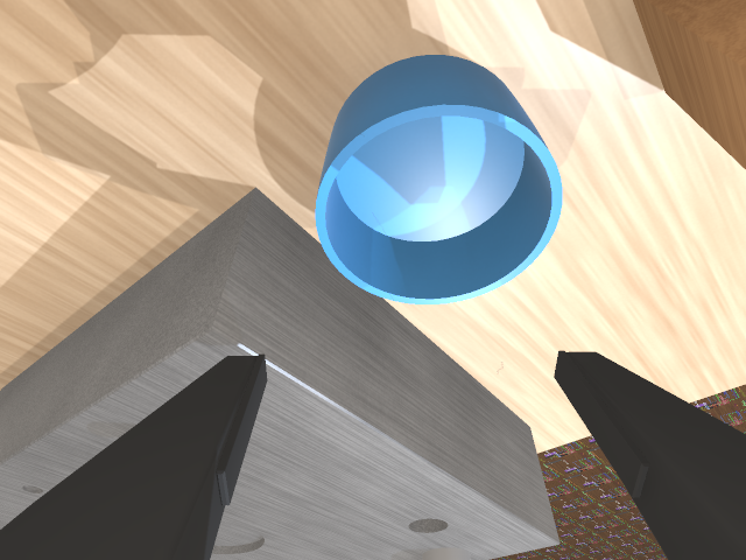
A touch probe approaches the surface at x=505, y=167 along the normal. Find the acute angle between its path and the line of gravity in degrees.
About 0°.
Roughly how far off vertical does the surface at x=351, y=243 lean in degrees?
About 2°.
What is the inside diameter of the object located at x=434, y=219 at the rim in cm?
About 4.8 centimeters.
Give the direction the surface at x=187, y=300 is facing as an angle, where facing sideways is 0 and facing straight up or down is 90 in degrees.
About 0°.
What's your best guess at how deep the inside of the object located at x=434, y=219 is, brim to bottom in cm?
About 2.1 centimeters.
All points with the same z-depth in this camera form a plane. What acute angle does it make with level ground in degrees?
About 44°.
